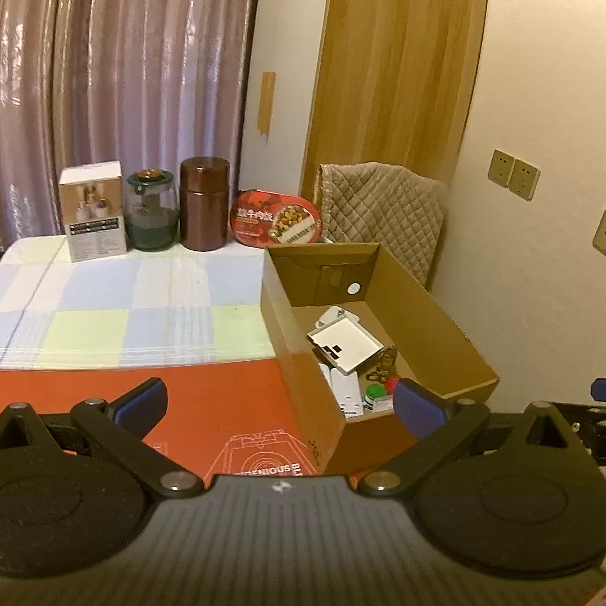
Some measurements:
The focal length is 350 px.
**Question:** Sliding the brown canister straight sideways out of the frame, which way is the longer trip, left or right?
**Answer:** Right

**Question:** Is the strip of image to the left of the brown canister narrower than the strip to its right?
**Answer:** Yes

